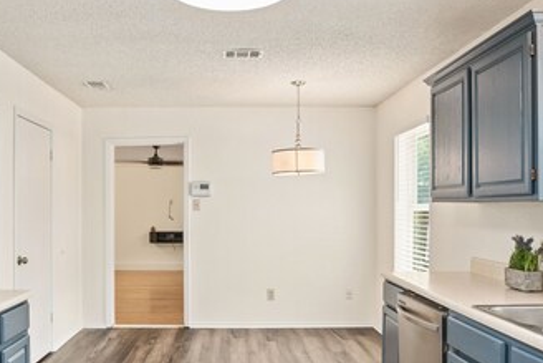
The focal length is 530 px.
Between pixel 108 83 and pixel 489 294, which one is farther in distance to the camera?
pixel 108 83

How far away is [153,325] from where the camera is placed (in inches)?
225

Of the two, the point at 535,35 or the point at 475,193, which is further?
the point at 475,193

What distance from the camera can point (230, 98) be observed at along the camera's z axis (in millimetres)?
5407

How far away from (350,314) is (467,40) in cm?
322

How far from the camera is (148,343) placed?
4974 mm

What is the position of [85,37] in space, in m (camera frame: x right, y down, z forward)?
(-1.23, -0.94, 3.44)

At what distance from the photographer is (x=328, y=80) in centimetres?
474

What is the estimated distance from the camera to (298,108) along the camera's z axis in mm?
5851

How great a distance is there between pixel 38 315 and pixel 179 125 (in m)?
2.48

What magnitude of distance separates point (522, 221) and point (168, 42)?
8.20 feet

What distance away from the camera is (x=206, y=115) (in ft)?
19.0

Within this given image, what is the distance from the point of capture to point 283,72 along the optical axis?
443 centimetres

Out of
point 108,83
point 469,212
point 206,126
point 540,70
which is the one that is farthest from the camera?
point 206,126

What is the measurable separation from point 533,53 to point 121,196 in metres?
9.00

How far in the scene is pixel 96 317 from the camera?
5.55 meters

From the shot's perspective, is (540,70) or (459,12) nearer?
(540,70)

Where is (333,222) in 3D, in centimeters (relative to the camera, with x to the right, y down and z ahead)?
(67, 47, 589)

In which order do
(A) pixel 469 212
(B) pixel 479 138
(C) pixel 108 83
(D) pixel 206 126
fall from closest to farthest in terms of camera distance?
(B) pixel 479 138
(A) pixel 469 212
(C) pixel 108 83
(D) pixel 206 126

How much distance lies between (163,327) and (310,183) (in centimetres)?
228

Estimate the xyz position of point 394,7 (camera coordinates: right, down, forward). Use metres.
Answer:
(0.69, -0.98, 3.14)

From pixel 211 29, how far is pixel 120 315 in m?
4.12

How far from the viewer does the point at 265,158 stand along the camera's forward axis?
19.2 ft
